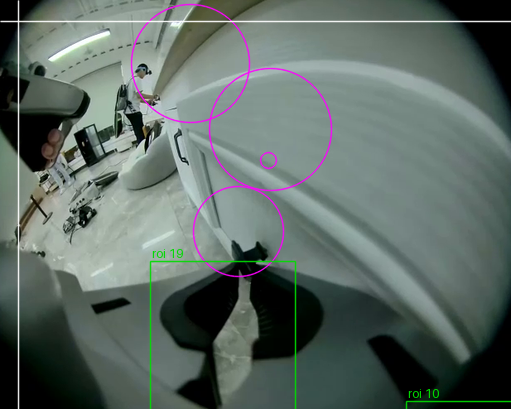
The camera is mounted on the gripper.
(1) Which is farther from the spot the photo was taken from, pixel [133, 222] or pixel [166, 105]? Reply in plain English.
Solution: pixel [133, 222]
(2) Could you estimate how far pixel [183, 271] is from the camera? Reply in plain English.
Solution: Maybe 22 inches.
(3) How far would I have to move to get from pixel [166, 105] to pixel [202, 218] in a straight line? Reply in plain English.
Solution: That's roughly 26 inches.
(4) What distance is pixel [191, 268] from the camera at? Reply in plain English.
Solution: Roughly 22 inches.
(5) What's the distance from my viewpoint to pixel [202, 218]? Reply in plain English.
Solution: About 32 inches.
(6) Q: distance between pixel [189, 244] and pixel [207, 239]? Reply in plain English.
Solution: approx 4 inches
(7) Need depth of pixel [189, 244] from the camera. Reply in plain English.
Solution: Somewhere near 26 inches.
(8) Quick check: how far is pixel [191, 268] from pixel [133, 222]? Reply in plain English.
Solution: My estimate is 26 inches.
